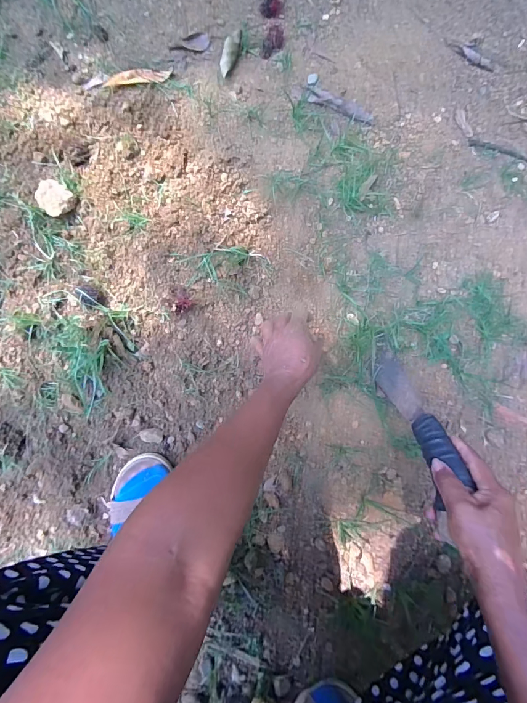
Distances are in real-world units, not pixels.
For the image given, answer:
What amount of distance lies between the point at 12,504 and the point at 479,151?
100.2cm

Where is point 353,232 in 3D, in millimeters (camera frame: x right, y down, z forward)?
(155, -207, 604)

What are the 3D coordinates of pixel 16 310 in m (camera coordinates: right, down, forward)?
(-0.409, -0.069, 0.576)

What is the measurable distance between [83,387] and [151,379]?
0.10m

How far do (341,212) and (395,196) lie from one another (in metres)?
0.11

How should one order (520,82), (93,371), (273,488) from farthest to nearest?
(520,82) > (273,488) > (93,371)

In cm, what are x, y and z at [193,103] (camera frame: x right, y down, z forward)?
(-13.0, -46.6, 62.9)

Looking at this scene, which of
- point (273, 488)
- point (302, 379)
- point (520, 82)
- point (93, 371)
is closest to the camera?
point (302, 379)

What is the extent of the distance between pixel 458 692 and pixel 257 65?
3.082 ft

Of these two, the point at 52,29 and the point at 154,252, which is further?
the point at 52,29

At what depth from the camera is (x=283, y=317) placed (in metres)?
0.49

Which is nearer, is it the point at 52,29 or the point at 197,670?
the point at 197,670

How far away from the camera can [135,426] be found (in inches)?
22.95

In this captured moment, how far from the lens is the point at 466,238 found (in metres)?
0.60

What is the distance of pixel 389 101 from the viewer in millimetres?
643

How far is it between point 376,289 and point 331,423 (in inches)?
9.01

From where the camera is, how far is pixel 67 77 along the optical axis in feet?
2.22

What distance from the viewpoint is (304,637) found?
0.59 metres

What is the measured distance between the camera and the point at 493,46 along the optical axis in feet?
2.19

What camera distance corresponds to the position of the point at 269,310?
617 millimetres

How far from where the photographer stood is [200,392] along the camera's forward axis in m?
0.59

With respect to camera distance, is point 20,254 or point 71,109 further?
point 71,109

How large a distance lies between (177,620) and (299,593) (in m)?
0.45
